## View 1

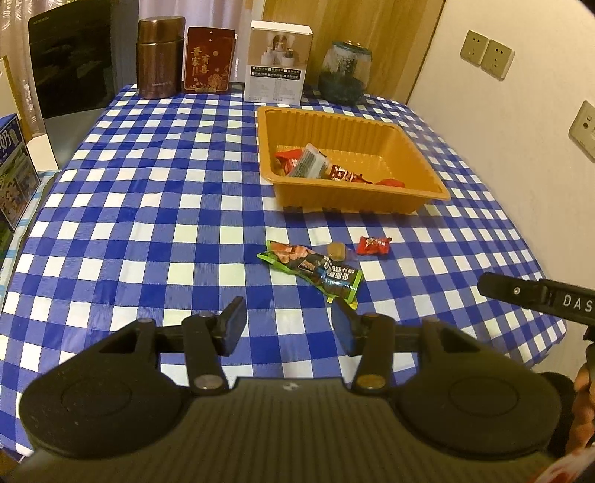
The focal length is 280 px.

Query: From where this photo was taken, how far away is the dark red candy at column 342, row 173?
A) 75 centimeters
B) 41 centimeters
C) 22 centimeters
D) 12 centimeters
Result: B)
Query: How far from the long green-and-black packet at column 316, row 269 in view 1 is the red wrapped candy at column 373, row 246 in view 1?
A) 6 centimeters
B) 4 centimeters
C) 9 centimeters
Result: C)
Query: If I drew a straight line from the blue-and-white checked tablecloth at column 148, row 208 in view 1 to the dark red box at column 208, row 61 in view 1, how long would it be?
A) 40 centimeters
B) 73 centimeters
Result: A)
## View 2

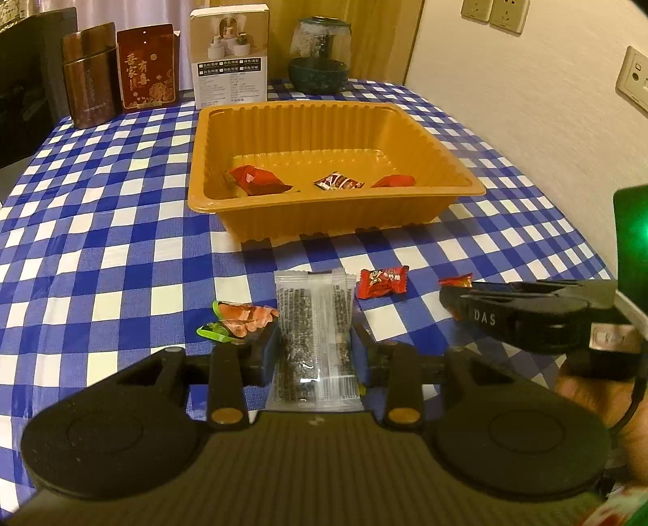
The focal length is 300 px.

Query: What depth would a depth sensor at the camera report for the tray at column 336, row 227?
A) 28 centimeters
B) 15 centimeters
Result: A)
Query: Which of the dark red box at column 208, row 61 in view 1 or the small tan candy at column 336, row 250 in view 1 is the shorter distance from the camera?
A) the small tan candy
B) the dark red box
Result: A)
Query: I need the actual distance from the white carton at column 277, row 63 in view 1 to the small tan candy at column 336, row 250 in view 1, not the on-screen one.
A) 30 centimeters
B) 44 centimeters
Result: B)
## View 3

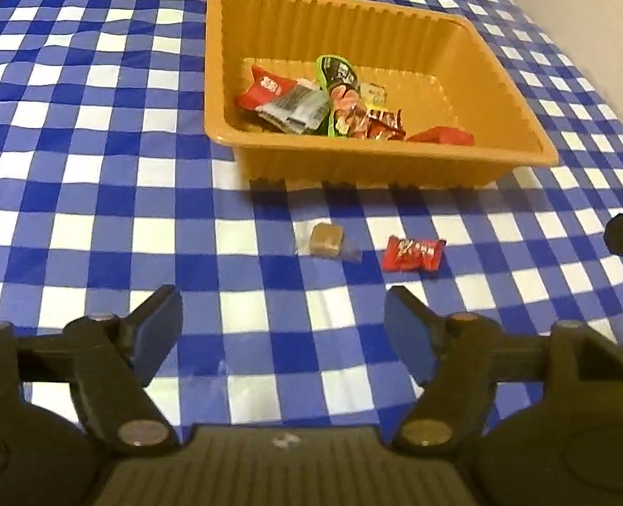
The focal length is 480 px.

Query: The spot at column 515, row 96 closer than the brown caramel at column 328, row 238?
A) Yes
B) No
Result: B)
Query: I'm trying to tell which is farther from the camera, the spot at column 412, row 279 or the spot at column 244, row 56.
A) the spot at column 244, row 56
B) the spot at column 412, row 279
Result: A)
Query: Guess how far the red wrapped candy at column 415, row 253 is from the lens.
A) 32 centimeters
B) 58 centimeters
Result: A)
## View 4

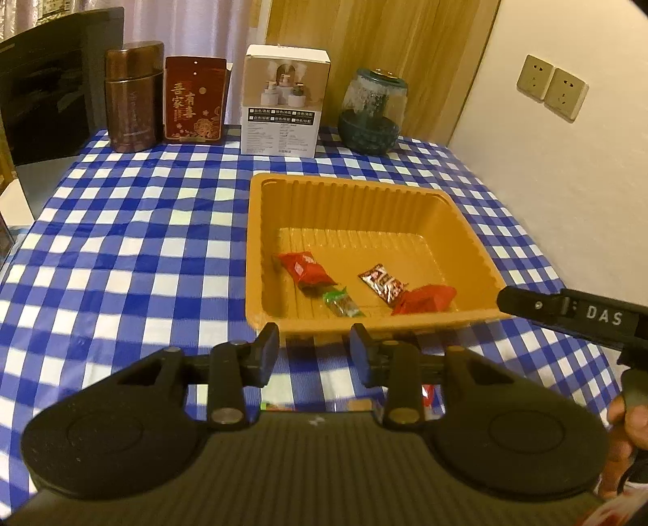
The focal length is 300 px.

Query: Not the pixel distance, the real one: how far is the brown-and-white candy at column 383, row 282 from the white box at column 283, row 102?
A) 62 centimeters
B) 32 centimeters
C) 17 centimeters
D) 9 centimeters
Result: B)
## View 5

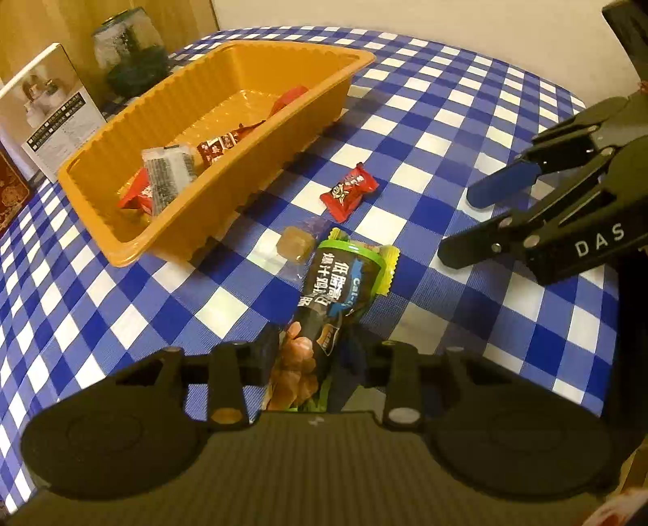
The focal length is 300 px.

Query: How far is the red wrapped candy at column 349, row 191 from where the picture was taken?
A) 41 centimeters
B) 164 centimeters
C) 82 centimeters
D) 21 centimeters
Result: D)
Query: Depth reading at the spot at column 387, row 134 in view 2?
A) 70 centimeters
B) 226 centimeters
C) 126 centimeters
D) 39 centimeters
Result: D)
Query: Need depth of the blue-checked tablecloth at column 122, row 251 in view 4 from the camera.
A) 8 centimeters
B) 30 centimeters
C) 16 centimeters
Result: B)
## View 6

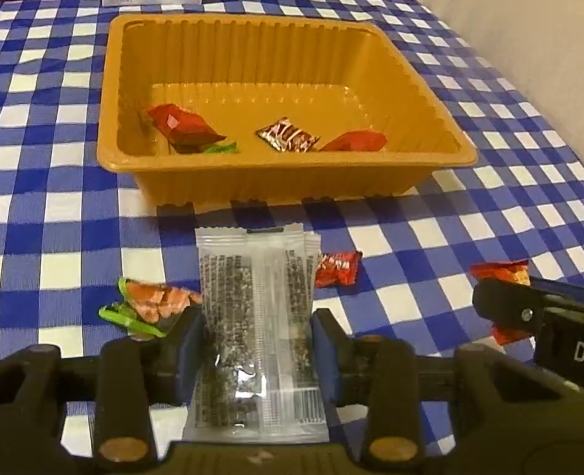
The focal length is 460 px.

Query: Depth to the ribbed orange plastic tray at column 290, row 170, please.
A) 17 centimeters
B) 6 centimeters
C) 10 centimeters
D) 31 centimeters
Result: D)
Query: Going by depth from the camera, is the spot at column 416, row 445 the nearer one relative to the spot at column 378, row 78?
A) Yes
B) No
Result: A)
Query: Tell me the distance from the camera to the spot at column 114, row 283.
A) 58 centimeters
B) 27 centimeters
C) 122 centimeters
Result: B)
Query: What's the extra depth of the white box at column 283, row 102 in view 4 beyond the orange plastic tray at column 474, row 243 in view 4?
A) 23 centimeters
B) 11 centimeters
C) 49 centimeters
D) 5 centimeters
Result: B)
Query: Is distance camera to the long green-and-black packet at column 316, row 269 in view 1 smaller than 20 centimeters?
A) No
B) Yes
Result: A)
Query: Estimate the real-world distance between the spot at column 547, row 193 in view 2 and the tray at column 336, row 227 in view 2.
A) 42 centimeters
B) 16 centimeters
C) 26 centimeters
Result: A)
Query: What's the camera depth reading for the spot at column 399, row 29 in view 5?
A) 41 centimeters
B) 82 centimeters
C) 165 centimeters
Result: A)
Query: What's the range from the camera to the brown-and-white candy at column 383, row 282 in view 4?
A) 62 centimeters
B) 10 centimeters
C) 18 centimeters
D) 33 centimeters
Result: D)
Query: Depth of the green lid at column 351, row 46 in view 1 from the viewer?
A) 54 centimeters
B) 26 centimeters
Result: A)
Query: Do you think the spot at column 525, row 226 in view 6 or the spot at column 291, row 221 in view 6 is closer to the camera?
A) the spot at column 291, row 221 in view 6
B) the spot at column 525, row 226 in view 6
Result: A)
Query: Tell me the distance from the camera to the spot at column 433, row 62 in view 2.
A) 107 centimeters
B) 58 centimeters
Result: B)
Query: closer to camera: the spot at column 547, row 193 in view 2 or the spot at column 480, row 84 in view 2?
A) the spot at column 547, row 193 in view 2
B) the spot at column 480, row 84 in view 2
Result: A)
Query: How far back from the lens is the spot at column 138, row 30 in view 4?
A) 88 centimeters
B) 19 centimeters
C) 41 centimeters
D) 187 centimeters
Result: A)
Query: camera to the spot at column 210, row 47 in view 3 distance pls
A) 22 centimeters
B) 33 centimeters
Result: B)
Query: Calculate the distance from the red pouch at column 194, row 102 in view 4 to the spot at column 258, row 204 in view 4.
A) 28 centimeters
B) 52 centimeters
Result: A)
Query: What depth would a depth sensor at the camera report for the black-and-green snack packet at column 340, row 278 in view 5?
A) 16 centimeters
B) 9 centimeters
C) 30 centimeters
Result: A)
